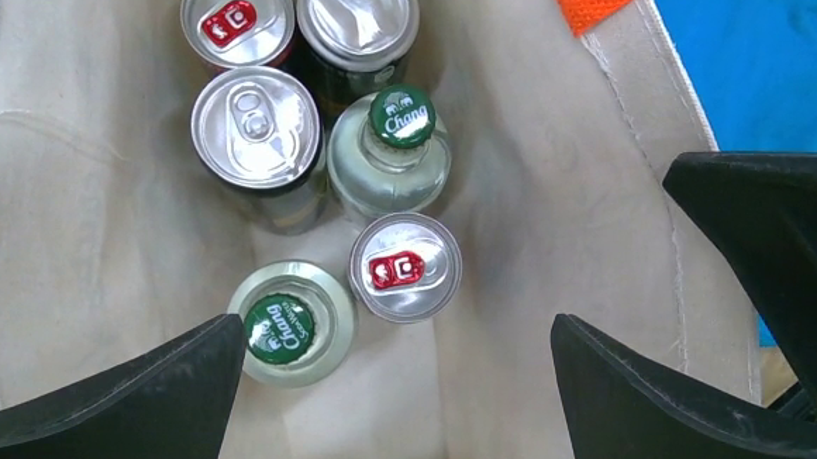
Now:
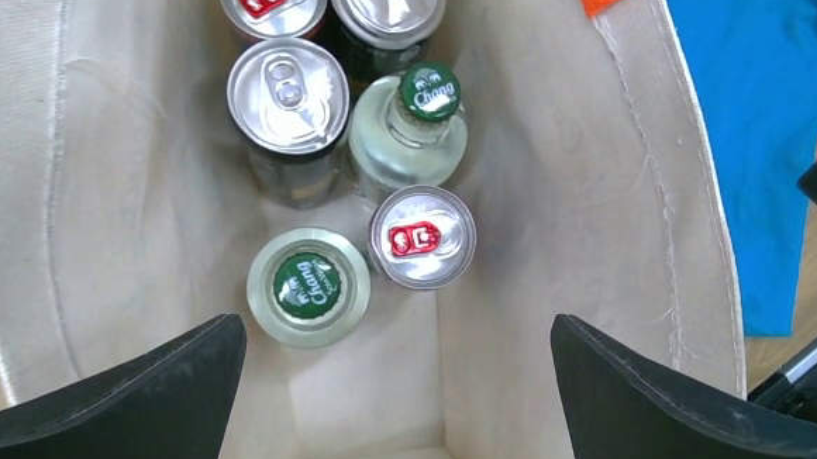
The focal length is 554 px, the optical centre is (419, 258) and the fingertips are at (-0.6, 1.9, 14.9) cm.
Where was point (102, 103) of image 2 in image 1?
[39, 154]
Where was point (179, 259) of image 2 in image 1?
[149, 303]
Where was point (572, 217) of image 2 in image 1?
[571, 239]
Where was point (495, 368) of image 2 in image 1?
[492, 397]
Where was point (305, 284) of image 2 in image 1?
[276, 328]
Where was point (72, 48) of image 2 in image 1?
out of view
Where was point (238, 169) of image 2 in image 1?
[220, 197]
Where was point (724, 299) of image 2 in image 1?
[738, 331]
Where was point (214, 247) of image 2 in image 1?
[193, 283]
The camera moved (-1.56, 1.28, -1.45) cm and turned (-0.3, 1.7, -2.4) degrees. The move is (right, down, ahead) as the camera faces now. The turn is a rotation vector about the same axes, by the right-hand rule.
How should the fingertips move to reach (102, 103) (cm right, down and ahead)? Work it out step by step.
Match in image 1: (39, 154)
Lens distortion: small
Without the rotation = (39, 154) rotated by (0.3, -1.7, 2.4) degrees = (19, 132)
Shift in x = 19 - 102 = -83 px
Pixels from centre = 19 - 419 = -400 px
Depth = (focal length * move right - pixels from centre * move ahead) / shift = (554 * (-1.56) - (-400) * (-1.45)) / (-83) = (-864.24 - 580) / (-83) = -1444.24 / (-83) = 17.4 cm
Right of the camera = (x - centre x) * depth / focal length = (102 - 419) * 17.4 / 554 = -10.0 cm
Down from the camera = (y - centre y) * depth / focal length = (103 - 258) * 17.4 / 554 = -4.9 cm
Offset = (right, down, depth) - fingertips = (-10.0, -4.9, 17.4) - (-0.6, 1.9, 14.9) = (-9.4, -6.8, 2.5) cm
Is that point where the fingertips would close? no
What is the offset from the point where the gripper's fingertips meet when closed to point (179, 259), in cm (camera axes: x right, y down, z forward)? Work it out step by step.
Match in image 1: (149, 303)
Lens distortion: small
Without the rotation = (149, 303) rotated by (0.3, -1.7, 2.4) degrees = (127, 289)
Shift in x = 127 - 179 = -52 px
Pixels from centre = 127 - 419 = -292 px
Depth = (focal length * move right - pixels from centre * move ahead) / shift = (554 * (-1.56) - (-292) * (-1.45)) / (-52) = (-864.24 - 423.4) / (-52) = -1287.64 / (-52) = 24.8 cm
Right of the camera = (x - centre x) * depth / focal length = (179 - 419) * 24.8 / 554 = -10.7 cm
Down from the camera = (y - centre y) * depth / focal length = (259 - 258) * 24.8 / 554 = 0.0 cm
Offset = (right, down, depth) - fingertips = (-10.7, 0.0, 24.8) - (-0.6, 1.9, 14.9) = (-10.1, -1.9, 9.9) cm
Is that point where the fingertips would close? no
